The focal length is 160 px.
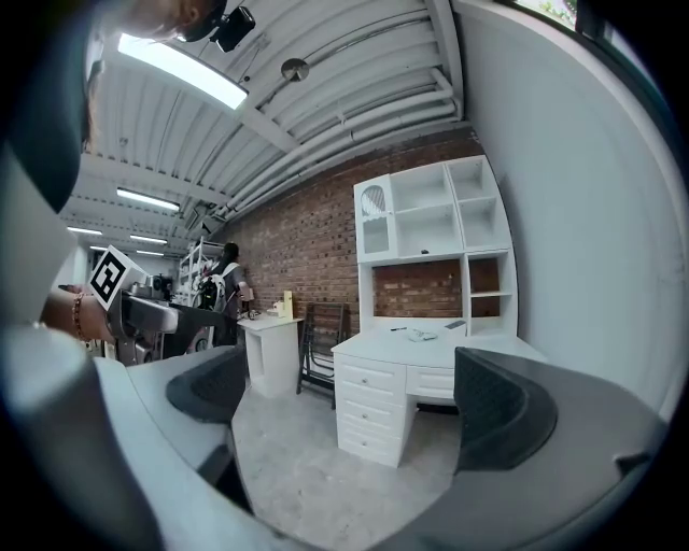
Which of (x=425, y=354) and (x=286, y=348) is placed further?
(x=286, y=348)

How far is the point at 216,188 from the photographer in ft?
8.016

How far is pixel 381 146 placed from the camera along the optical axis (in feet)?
4.939

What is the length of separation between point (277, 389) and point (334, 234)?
1.740 meters

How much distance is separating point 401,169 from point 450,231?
808 mm

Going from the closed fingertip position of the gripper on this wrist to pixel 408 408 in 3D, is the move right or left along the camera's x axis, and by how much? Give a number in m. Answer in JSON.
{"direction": "right", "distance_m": 0.326}

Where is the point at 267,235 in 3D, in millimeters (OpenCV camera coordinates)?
(-1184, -578, 2355)

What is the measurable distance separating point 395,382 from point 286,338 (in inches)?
50.12

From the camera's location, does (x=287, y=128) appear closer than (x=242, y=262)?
Yes

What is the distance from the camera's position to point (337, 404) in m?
0.783

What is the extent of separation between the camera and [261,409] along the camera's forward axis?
3.694ft

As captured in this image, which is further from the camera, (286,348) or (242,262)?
(242,262)

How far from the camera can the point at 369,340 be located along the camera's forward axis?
951 millimetres

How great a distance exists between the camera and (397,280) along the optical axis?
1325mm

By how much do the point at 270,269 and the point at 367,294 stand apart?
62.50 inches

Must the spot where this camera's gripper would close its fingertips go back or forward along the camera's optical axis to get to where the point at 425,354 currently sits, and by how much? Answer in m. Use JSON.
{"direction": "forward", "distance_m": 0.566}

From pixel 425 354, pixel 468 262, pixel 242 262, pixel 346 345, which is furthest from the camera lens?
pixel 242 262

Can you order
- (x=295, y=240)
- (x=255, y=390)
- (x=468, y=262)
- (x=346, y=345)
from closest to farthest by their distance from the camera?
(x=346, y=345) → (x=468, y=262) → (x=255, y=390) → (x=295, y=240)

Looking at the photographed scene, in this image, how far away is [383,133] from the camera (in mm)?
1307

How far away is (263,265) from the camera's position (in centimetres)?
233.0

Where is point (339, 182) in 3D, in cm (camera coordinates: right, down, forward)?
(-4.5, -104.2, 173.7)

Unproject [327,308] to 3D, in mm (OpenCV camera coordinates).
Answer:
(-164, 377, 1658)

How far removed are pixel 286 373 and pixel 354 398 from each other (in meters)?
1.102

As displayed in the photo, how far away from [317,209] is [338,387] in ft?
5.886

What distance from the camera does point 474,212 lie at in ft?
3.089

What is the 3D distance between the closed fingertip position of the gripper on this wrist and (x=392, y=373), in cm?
72.0

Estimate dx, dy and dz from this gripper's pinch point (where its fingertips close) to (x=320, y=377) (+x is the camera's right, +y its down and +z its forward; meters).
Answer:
(-0.227, 1.006, 1.350)
